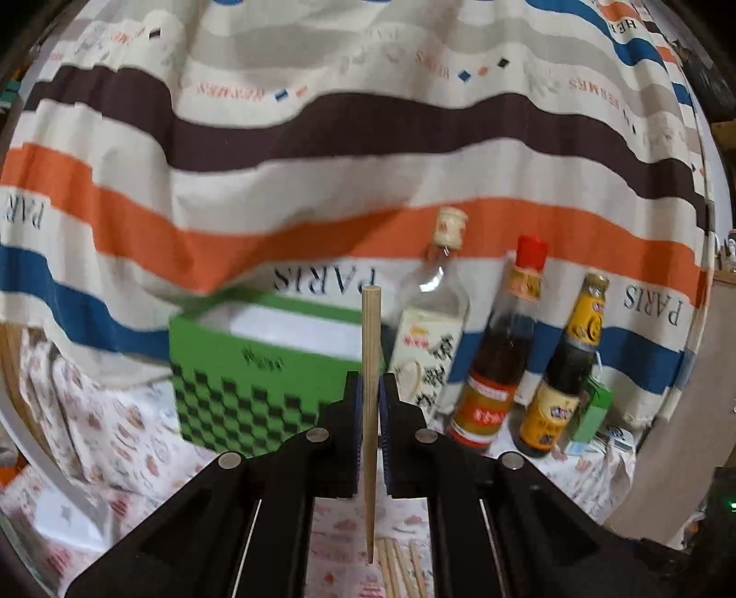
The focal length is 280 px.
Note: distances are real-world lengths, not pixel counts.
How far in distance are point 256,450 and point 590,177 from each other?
1.494 ft

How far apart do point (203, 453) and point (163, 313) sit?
16.1 centimetres

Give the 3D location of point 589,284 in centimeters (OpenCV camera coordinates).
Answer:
(26.4, -2.6, 25.8)

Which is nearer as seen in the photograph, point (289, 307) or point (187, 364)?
point (187, 364)

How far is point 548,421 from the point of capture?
0.277 meters

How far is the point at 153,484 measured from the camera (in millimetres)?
242

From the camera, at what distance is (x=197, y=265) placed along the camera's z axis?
0.824ft

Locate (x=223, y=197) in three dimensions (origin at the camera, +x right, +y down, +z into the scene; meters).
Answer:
(-0.132, -0.101, 0.223)

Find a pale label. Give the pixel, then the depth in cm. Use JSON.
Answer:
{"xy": [433, 341], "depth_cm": 25.2}

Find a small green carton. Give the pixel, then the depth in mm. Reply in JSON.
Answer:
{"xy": [594, 414], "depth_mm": 274}

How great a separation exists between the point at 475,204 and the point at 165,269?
32.7cm

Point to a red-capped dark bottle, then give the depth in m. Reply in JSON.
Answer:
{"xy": [502, 364], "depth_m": 0.268}

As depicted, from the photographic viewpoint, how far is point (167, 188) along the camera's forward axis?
0.723 ft

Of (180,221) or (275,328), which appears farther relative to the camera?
(275,328)

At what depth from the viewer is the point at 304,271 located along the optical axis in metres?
0.327

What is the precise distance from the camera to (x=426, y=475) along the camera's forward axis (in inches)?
2.54

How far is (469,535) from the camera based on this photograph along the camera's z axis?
40 mm

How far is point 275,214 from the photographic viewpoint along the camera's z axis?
0.767 ft

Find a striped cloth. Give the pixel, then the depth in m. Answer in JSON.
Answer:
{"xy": [322, 138], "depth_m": 0.208}

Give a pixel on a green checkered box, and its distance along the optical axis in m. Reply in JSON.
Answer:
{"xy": [258, 382], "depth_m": 0.198}

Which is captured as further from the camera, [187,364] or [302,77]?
[302,77]

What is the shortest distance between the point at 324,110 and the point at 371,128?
0.156ft

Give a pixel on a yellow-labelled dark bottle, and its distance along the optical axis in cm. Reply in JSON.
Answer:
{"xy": [561, 382], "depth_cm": 27.0}
